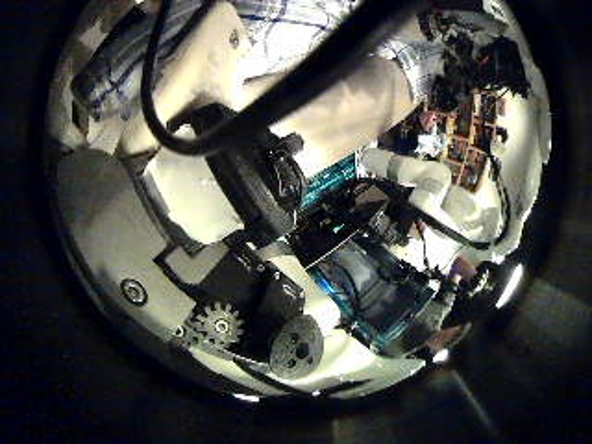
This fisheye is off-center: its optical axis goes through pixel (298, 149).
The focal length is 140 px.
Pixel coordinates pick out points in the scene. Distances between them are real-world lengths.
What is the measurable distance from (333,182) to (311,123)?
0.288 meters

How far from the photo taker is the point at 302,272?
0.679 feet

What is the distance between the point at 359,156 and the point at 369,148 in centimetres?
4.7

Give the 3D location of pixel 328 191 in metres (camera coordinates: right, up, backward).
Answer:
(0.108, -0.150, -0.485)

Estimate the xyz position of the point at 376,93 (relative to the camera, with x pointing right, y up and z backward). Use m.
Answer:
(0.225, 0.163, -0.355)

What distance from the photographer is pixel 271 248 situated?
244mm

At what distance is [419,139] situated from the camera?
47.36 inches

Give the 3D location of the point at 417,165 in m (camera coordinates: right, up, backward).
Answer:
(0.356, -0.047, -0.337)

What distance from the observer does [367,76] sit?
0.322m

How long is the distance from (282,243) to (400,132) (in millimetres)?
2498

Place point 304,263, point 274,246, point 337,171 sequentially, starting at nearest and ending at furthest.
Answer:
point 274,246
point 304,263
point 337,171

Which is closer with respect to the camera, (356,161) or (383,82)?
(383,82)

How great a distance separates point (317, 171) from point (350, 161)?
0.237 m

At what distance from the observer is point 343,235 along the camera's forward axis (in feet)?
1.245

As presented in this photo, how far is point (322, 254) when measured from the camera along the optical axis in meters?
0.334

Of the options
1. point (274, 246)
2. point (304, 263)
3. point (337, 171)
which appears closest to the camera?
point (274, 246)

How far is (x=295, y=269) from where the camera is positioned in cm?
20.9

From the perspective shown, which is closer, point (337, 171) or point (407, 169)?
point (407, 169)

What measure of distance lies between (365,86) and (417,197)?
32.0 cm

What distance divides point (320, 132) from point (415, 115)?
2419 millimetres

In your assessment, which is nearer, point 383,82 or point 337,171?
point 383,82

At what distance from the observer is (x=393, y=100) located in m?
0.407

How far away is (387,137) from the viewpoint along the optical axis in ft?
6.186
